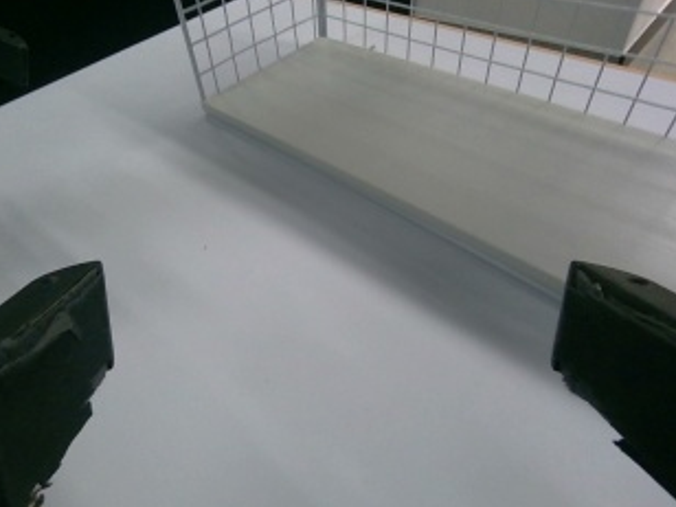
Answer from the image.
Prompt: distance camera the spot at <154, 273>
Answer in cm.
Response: Around 29.2 cm

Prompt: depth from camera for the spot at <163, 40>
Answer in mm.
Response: Around 534 mm

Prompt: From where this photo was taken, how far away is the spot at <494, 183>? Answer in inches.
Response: Around 12.2 in

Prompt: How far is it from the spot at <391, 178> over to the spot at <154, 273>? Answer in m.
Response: Around 0.165 m

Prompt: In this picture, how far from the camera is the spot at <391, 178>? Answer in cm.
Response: Around 31.8 cm

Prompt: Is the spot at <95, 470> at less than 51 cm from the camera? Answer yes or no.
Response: Yes

